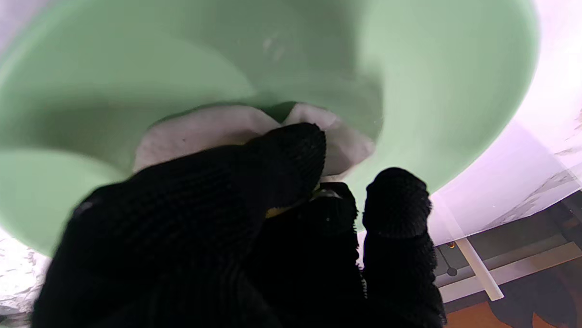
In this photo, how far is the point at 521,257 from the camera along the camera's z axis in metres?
0.489

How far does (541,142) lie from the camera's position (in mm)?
197

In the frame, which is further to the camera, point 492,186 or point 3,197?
point 492,186

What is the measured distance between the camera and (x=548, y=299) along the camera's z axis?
17.85 inches

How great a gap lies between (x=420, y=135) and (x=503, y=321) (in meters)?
0.540

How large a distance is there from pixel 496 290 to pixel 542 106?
0.472m

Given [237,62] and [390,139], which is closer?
[237,62]

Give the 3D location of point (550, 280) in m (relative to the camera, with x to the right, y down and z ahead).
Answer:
(0.460, 0.207, 0.465)

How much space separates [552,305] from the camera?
449 millimetres

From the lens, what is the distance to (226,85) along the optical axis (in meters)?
0.081

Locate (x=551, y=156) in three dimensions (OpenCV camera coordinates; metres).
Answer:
(0.227, -0.006, 0.232)

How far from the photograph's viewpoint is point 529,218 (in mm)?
509

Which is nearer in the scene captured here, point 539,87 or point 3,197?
point 3,197

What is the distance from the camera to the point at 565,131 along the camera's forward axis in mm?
192

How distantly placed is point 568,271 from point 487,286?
139 millimetres

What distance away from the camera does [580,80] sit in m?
0.139

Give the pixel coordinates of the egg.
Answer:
[201, 136]
